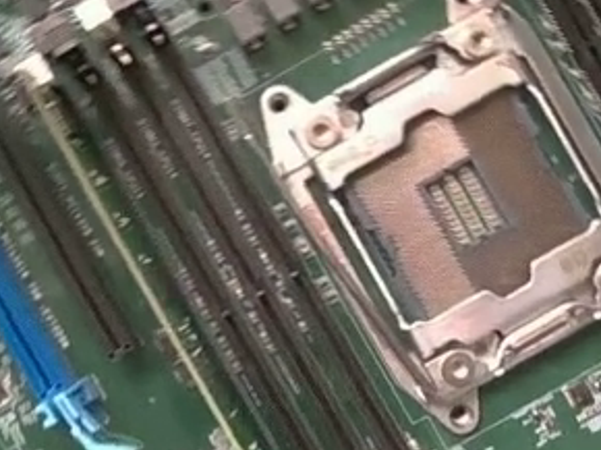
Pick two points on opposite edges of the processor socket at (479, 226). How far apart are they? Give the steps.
Real span ≈ 8.3 cm
Edges: (385, 64), (548, 346)
Span in the image = √((548 - 385)² + (346 - 64)²) = 326 px
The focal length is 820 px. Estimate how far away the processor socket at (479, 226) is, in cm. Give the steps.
Distance = focal length · real span / span in the image = 820 · 8.3 / 326 = 20.9 cm
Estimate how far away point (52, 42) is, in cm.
19.9
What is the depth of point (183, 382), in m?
0.217
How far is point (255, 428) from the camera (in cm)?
21.5
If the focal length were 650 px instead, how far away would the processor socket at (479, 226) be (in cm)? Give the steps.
Distance = focal length · real span / span in the image = 650 · 8.3 / 326 = 16.5 cm
